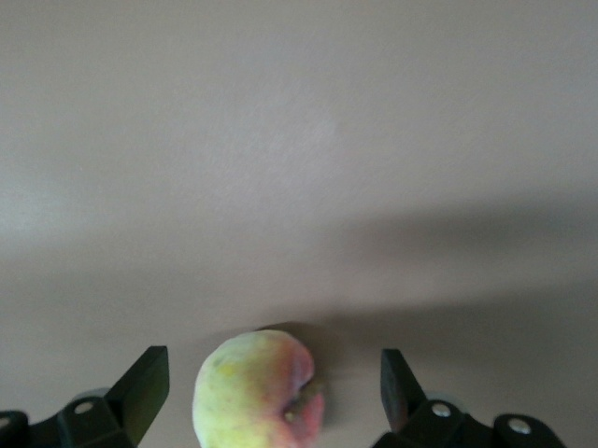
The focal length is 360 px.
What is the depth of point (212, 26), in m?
0.24
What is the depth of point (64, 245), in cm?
28.5
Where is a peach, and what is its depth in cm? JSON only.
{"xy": [258, 399], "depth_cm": 18.7}
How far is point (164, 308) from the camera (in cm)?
27.0
